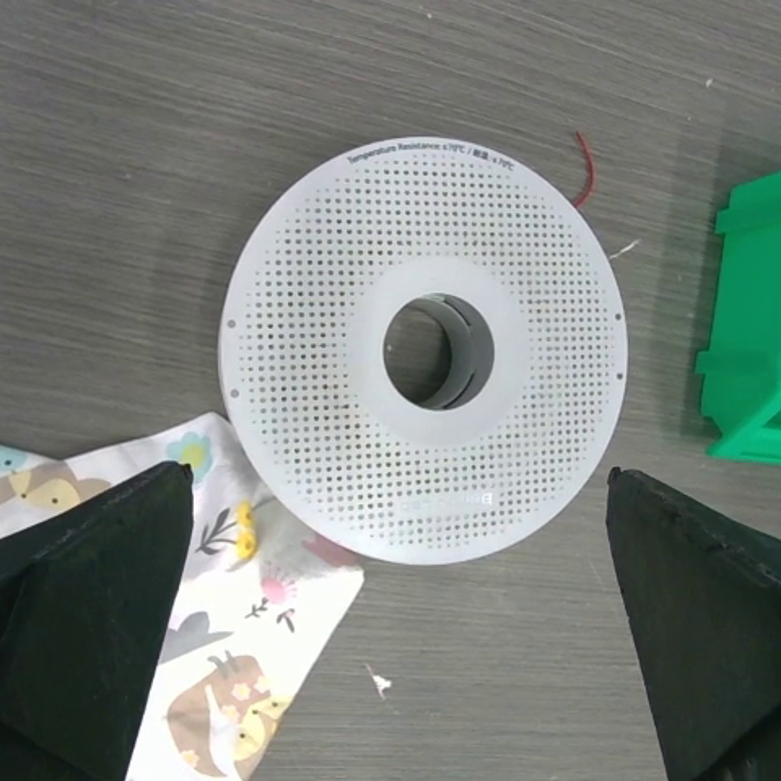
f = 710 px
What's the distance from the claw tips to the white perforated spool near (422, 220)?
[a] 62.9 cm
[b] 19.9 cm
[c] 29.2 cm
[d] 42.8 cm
b
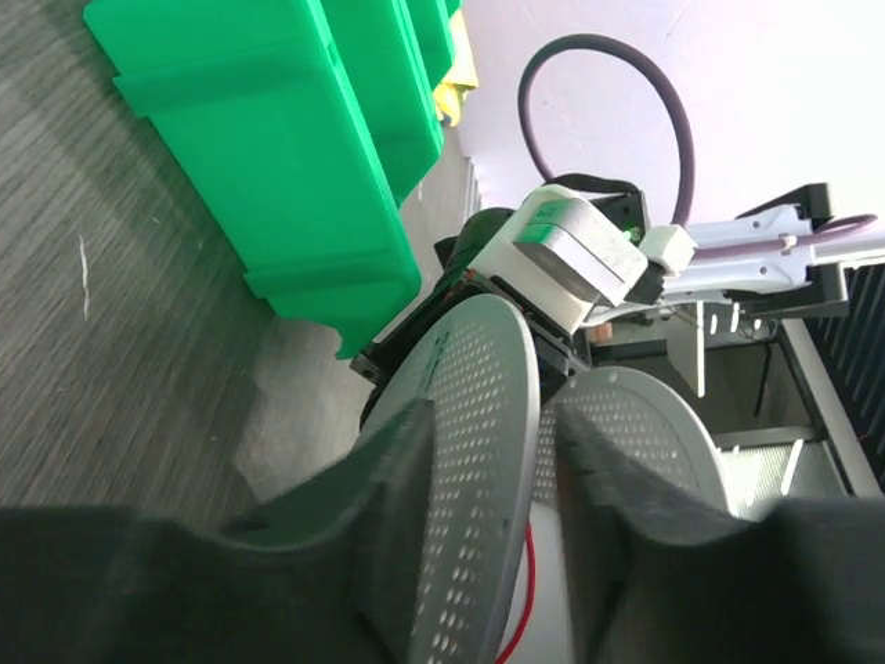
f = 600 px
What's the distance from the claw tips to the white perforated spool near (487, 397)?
1.6 cm
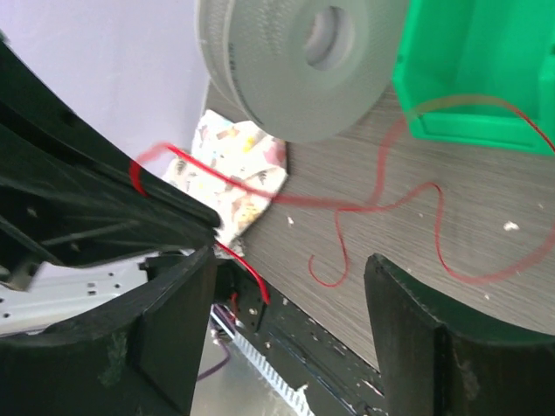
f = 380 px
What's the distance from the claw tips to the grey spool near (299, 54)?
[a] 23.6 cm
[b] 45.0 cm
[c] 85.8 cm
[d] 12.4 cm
a
